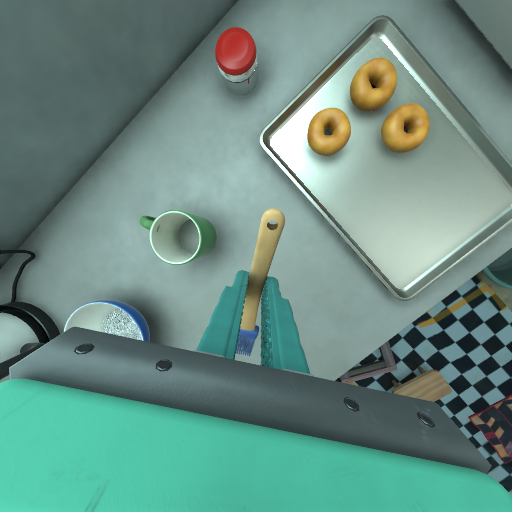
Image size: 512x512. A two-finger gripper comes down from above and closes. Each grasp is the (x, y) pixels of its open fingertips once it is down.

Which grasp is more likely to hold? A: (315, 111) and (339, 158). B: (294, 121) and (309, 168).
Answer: A

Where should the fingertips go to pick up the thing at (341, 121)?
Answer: [[303, 123], [349, 149]]

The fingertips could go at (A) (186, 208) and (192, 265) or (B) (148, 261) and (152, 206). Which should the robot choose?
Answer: A

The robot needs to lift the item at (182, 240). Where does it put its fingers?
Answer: [[195, 212], [199, 260]]

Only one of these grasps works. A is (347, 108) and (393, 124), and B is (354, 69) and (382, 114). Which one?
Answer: B

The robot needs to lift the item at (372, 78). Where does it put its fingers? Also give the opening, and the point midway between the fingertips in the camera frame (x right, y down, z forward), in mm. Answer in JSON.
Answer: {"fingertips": [[347, 75], [391, 107]], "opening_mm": 88, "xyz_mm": [185, -268, 349]}

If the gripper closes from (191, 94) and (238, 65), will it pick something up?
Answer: No

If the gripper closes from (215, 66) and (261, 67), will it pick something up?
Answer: Yes

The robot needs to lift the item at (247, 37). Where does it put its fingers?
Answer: [[213, 71], [263, 56]]

